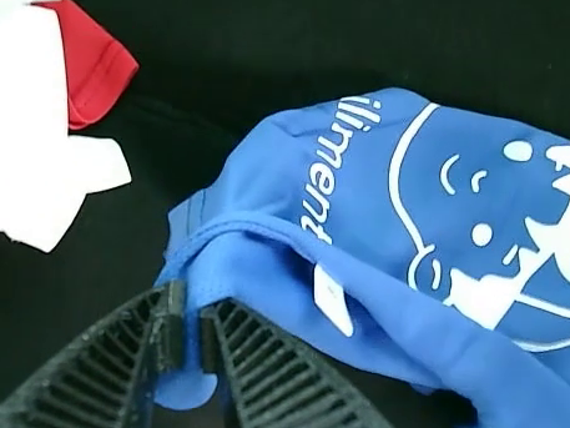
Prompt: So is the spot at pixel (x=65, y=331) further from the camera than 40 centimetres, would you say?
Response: No

